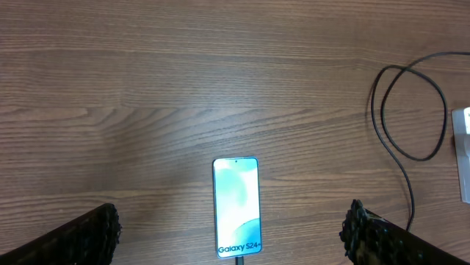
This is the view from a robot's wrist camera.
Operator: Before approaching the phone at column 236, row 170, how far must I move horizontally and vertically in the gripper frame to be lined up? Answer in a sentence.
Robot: It's 1 millimeter right and 155 millimeters down.
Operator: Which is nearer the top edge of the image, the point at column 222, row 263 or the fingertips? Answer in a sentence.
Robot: The fingertips are closer to the top edge than the point at column 222, row 263.
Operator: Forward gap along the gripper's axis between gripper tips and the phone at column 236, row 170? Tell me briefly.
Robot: Approx. 255 millimeters.
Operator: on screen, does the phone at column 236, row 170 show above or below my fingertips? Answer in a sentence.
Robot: In the photo, the phone at column 236, row 170 is above the fingertips.
